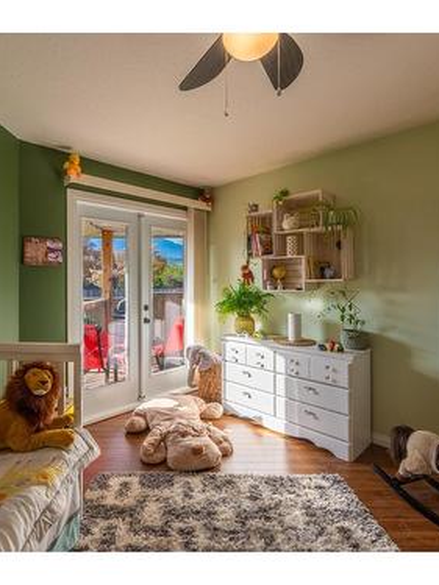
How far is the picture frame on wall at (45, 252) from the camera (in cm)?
267.0
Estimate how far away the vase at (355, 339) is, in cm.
253.1
